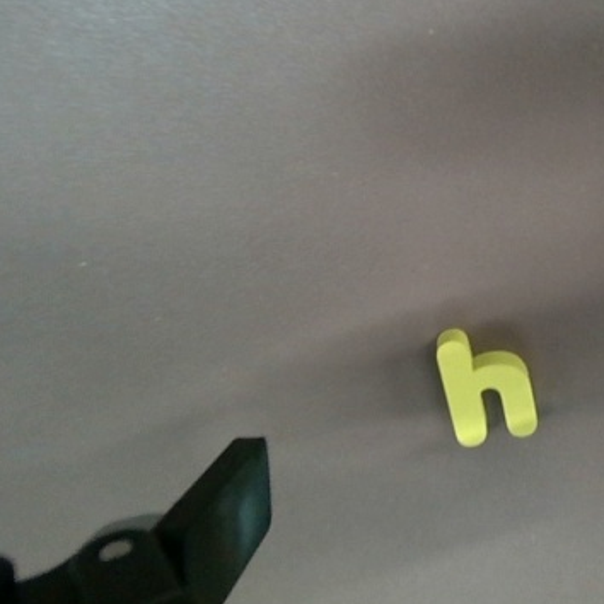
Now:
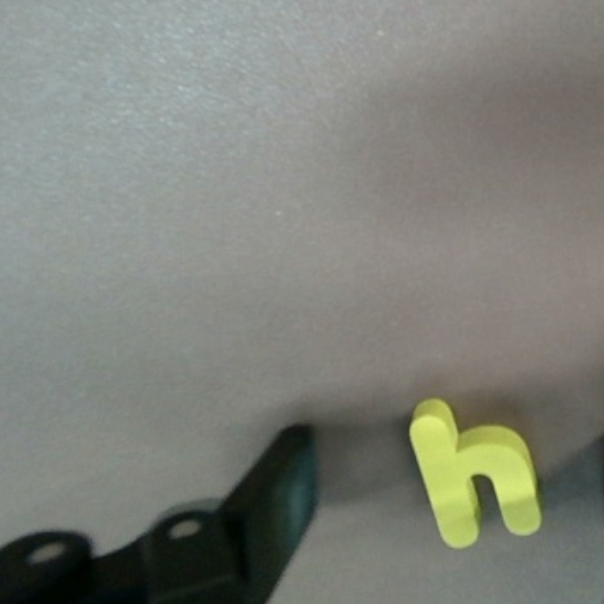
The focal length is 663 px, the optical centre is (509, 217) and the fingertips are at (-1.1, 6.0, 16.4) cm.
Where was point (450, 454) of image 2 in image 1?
[467, 372]
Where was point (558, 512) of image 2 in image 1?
[552, 418]
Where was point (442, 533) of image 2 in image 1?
[459, 433]
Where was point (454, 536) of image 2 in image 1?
[466, 437]
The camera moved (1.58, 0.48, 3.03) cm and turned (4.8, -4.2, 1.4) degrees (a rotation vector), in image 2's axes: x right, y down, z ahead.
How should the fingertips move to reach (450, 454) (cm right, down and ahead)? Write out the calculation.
Match in image 1: (467, 372)
Lens distortion: small
With the camera's turn undone = (467, 372) rotated by (-4.8, 4.2, -1.4) degrees = (520, 432)
Parallax in x = 520 - 450 = 70 px
Pixels from centre = 520 - 509 = 11 px
Depth = (focal length * move right - pixels from centre * move ahead) / parallax = (663 * 1.58 - 11 * 3.03) / 70 = (1047.54 - 33.33) / 70 = 1014.21 / 70 = 14.5 cm
Right of the camera = (x - centre x) * depth / focal length = (450 - 509) * 14.5 / 663 = -1.3 cm
Down from the camera = (y - centre y) * depth / focal length = (454 - 217) * 14.5 / 663 = 5.2 cm
From the fingertips = (right, down, depth) - fingertips = (-1.3, 5.2, 14.5) - (-1.1, 6.0, 16.4) = (-0.2, -0.8, -1.9) cm
Would the fingertips close on that exact spot? yes
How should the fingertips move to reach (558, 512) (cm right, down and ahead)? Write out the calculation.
Match in image 1: (552, 418)
Lens distortion: small
With the camera's turn undone = (552, 418) rotated by (-4.8, 4.2, -1.4) degrees = (609, 480)
Parallax in x = 609 - 558 = 51 px
Pixels from centre = 609 - 509 = 100 px
Depth = (focal length * move right - pixels from centre * move ahead) / parallax = (663 * 1.58 - 100 * 3.03) / 51 = (1047.54 - 303) / 51 = 744.54 / 51 = 14.6 cm
Right of the camera = (x - centre x) * depth / focal length = (558 - 509) * 14.6 / 663 = 1.1 cm
Down from the camera = (y - centre y) * depth / focal length = (512 - 217) * 14.6 / 663 = 6.5 cm
From the fingertips = (right, down, depth) - fingertips = (1.1, 6.5, 14.6) - (-1.1, 6.0, 16.4) = (2.2, 0.5, -1.8) cm
Would the fingertips close on that exact spot? maybe
